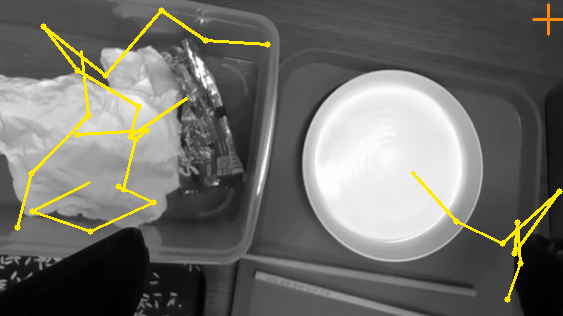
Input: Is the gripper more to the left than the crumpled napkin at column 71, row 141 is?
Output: no
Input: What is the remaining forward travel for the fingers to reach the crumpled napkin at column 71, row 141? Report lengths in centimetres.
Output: ~21.2 centimeters
